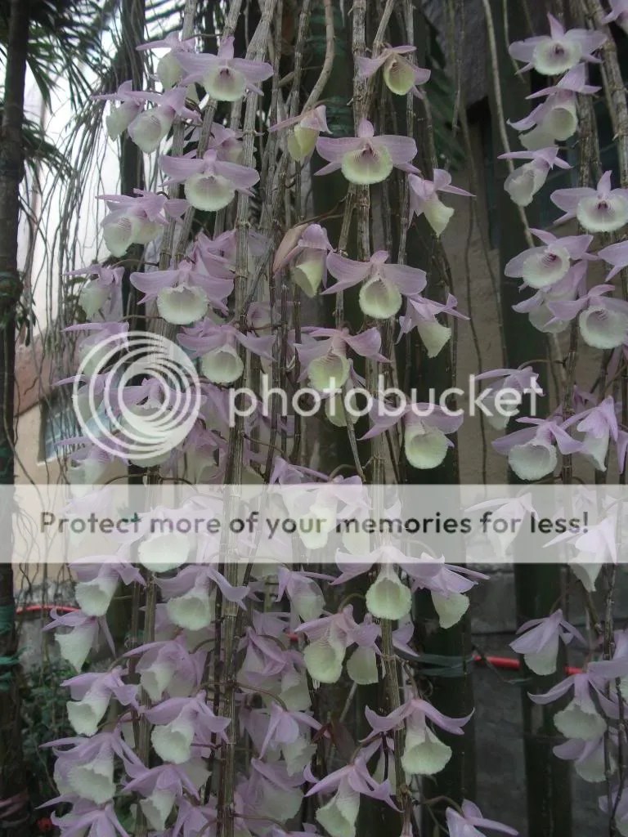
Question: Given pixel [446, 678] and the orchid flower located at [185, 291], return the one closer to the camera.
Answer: the orchid flower located at [185, 291]

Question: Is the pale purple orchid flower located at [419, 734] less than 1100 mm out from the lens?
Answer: yes

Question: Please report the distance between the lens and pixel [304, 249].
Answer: approximately 627 mm

